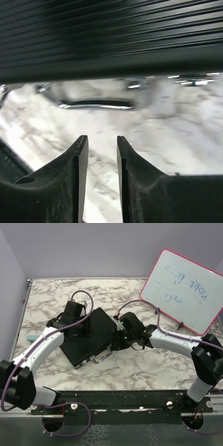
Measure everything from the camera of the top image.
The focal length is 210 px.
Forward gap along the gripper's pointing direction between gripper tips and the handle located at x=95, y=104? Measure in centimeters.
6.5
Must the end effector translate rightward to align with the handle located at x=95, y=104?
No
